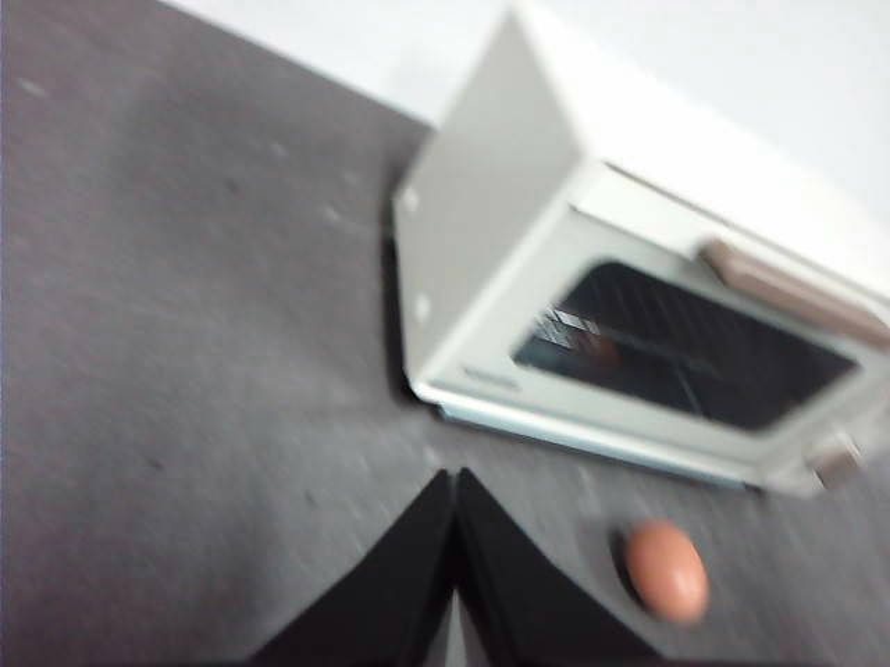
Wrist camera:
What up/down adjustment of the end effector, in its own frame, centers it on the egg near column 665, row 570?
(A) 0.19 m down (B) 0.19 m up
(A)
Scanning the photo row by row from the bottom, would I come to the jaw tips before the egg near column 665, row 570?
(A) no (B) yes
(A)
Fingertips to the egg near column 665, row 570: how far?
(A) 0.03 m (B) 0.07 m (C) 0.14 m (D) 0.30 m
(D)
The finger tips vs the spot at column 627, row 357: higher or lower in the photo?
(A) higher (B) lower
(B)
